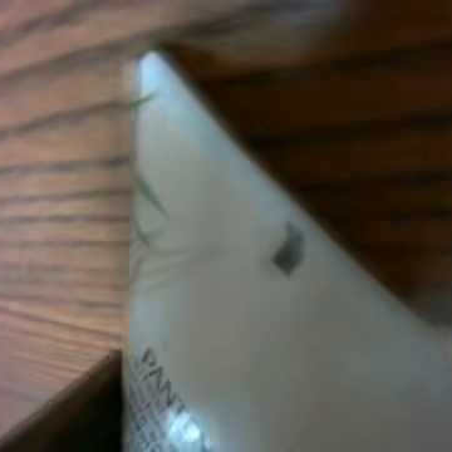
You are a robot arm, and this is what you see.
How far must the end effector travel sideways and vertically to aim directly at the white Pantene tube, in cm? 0.6 centimeters to the right, 3.0 centimeters up.
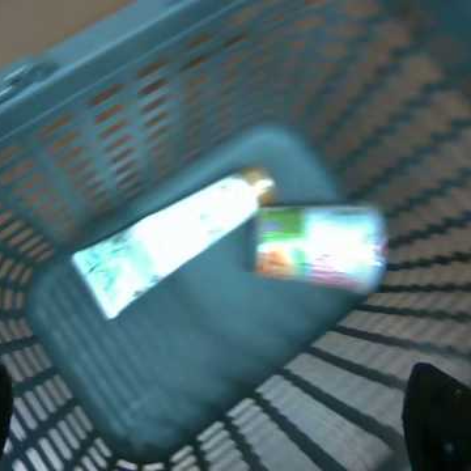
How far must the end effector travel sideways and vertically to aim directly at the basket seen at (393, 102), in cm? 15.6 centimeters to the right, 1.9 centimeters up.
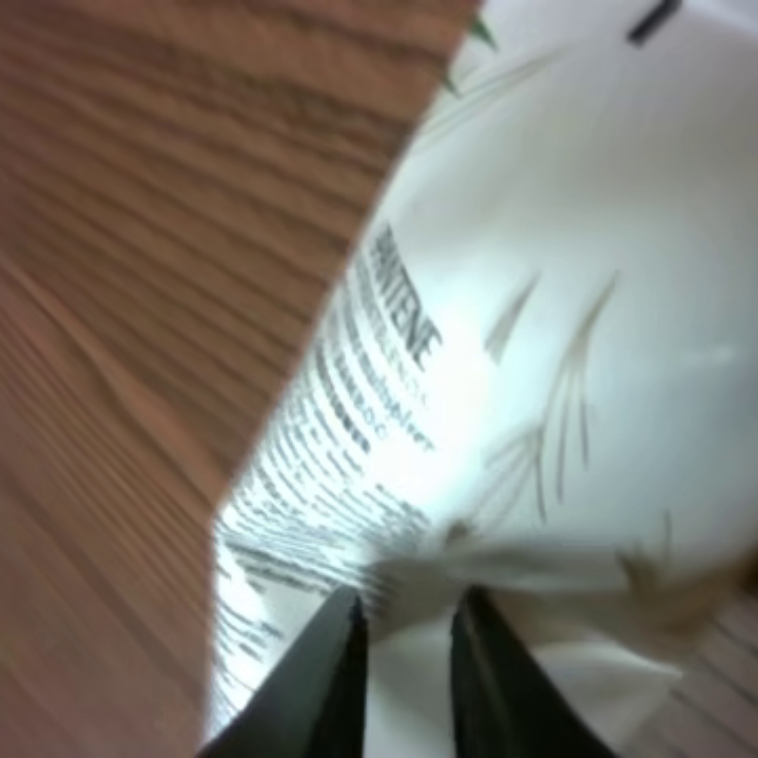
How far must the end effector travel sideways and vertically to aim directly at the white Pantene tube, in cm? 3.4 centimeters to the right, 5.7 centimeters up.
